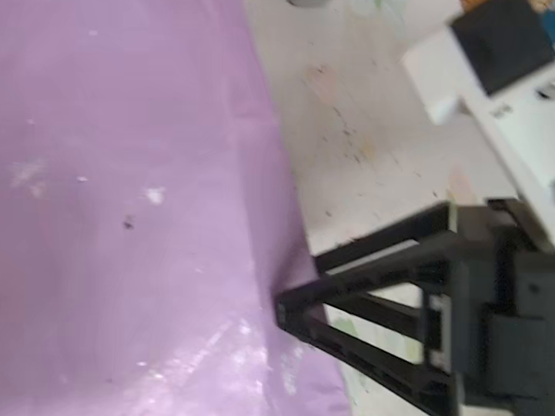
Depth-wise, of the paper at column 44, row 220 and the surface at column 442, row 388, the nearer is the paper at column 44, row 220.
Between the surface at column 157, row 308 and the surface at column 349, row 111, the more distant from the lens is the surface at column 349, row 111.
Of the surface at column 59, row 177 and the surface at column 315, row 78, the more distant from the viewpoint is the surface at column 315, row 78.
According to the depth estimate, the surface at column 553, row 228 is 19.8 centimeters from the camera.
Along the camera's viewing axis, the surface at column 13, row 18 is 18.1 centimeters out.
